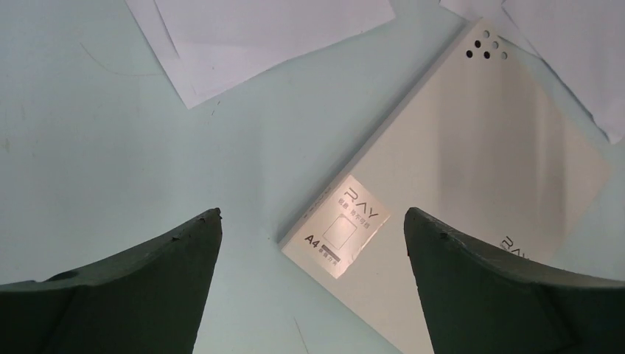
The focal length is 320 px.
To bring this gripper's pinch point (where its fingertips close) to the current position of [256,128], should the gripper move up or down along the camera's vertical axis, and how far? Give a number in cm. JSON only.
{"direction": "up", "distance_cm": 6.5}

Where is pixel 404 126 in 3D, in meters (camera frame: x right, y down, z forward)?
(0.087, -0.049, 0.306)

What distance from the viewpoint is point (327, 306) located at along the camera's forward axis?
1.000 feet

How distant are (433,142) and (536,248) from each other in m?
0.167

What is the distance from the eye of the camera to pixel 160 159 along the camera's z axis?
286 millimetres

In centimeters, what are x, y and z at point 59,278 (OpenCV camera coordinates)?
(-6.2, 2.4, 7.6)

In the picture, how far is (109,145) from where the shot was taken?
28.0 cm

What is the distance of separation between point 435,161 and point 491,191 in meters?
0.073

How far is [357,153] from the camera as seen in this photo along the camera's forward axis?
1.008ft

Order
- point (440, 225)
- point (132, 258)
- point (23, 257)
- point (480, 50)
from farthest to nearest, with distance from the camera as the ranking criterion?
point (480, 50) > point (23, 257) > point (440, 225) > point (132, 258)

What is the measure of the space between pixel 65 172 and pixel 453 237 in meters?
0.313

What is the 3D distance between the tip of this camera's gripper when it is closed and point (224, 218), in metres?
0.166

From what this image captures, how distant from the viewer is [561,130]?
34.7 cm

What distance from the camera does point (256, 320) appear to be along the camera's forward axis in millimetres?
294

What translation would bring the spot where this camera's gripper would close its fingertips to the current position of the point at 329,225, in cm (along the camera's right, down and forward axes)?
(1.5, 2.4, 13.9)

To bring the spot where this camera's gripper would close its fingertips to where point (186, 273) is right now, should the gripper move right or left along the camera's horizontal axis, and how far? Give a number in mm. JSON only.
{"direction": "left", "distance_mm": 43}

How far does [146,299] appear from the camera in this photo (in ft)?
0.275

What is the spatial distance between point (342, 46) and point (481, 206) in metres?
0.217

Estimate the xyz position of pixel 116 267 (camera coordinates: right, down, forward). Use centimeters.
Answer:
(-5.1, 2.3, 8.1)

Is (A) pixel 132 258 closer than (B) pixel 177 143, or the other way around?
(A) pixel 132 258

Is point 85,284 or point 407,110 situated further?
point 407,110

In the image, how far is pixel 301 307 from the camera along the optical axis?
301mm

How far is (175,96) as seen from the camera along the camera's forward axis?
0.952 feet

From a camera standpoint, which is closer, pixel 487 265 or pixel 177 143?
pixel 487 265

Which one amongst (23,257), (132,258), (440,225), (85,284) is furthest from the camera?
(23,257)

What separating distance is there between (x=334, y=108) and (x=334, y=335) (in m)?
0.221
